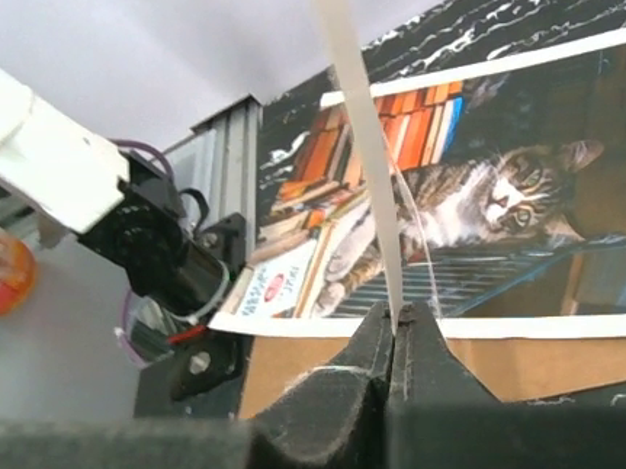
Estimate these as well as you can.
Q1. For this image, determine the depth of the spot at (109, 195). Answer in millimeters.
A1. It's 506 millimeters away.

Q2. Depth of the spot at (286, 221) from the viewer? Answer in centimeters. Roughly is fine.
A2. Depth: 62 centimeters.

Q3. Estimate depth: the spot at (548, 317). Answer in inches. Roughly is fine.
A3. Depth: 15 inches.

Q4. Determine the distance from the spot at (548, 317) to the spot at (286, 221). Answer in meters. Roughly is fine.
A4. Best guess: 0.30 meters.

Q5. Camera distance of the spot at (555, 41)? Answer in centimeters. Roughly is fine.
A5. It's 56 centimeters away.

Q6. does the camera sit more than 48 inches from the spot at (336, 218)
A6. no

